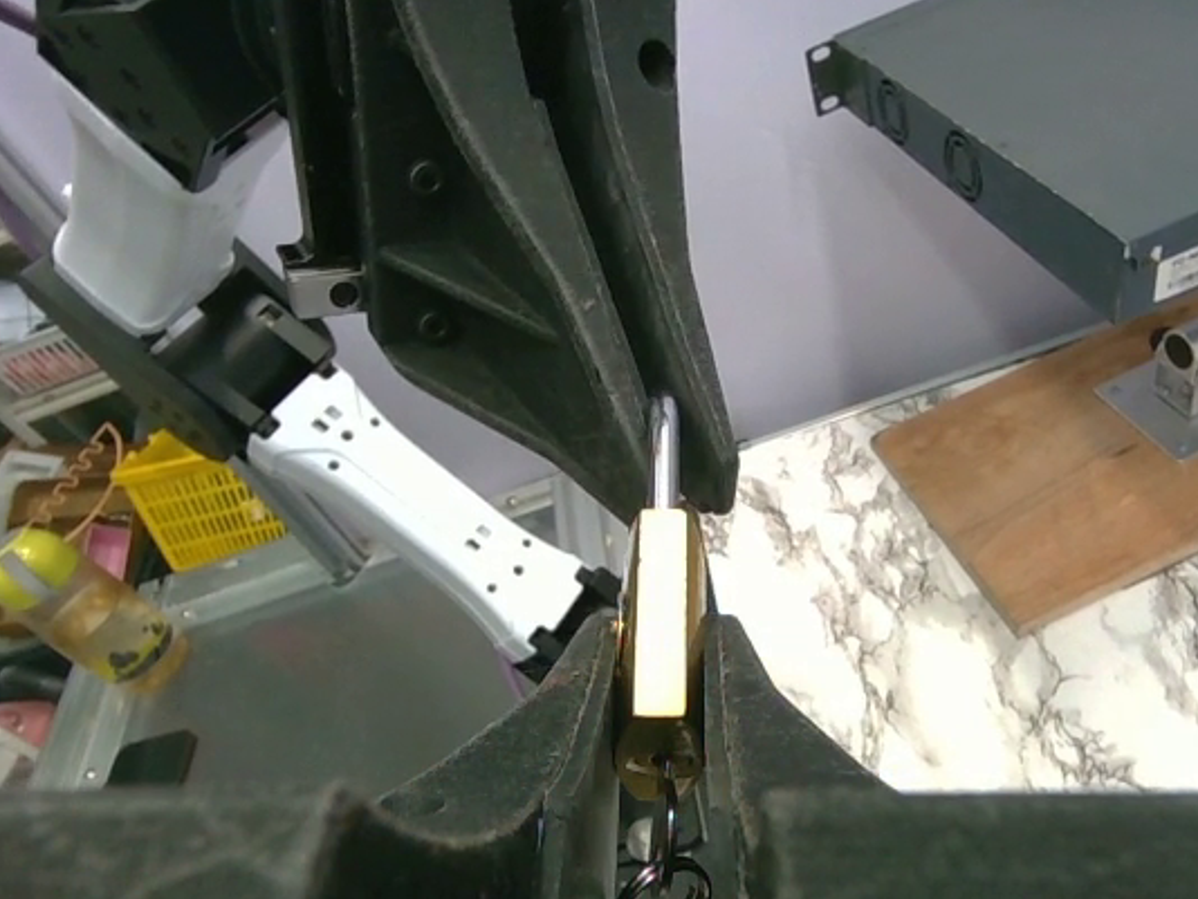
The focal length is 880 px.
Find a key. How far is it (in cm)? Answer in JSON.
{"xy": [662, 613], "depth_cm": 12.0}
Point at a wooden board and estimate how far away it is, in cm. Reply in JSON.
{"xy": [1055, 503], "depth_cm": 64.3}
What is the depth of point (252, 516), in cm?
181.9
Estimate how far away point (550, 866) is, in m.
0.068
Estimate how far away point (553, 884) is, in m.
0.069
